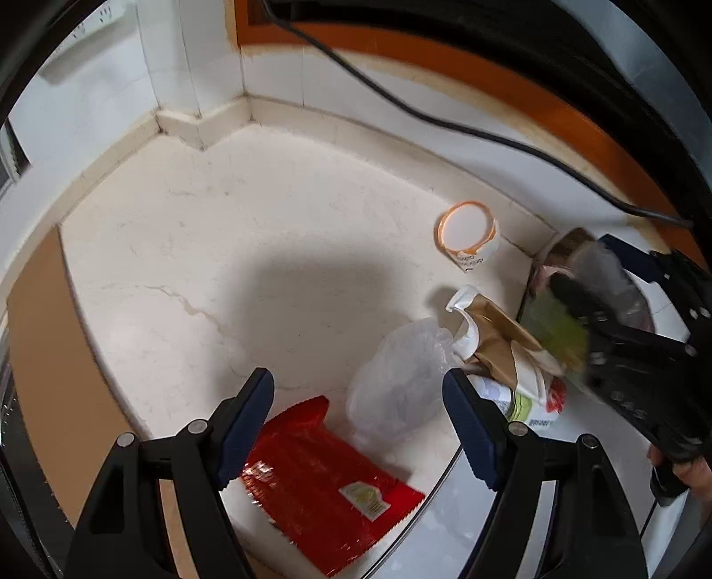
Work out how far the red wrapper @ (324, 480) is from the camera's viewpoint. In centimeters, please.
13.1
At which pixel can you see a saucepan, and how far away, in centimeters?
no saucepan in view
